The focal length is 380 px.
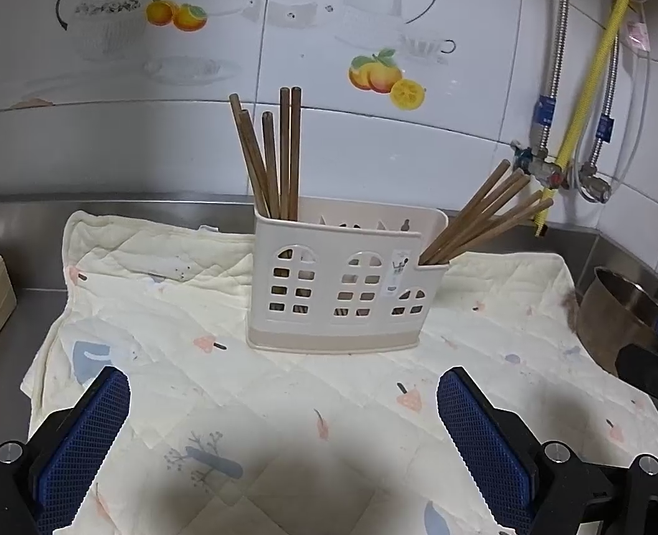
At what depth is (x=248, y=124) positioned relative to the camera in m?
0.259

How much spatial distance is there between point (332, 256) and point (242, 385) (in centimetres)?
14.1

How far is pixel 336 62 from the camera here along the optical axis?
1.243ft

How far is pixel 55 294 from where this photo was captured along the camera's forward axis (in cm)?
38.4

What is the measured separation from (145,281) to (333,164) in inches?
10.05

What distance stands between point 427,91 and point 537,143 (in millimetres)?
185

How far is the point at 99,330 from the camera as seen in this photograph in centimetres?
32.7

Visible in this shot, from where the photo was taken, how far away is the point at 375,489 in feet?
0.847

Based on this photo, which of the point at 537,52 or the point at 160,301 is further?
the point at 537,52

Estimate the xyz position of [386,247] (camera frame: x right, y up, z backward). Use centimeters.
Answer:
(5.1, 1.7, -33.6)

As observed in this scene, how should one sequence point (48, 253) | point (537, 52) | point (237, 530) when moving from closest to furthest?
point (237, 530) → point (48, 253) → point (537, 52)

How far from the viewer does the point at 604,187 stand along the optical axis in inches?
18.31

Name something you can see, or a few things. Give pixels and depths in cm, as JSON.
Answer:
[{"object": "utensil caddy", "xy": [345, 284], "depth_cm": 35.0}]

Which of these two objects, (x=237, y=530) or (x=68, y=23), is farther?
(x=68, y=23)

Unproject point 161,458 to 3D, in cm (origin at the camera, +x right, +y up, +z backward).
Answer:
(-12.2, -14.5, -24.3)

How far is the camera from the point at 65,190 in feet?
1.200

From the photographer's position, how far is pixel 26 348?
0.301m

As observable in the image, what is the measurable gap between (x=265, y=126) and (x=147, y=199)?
0.209 m
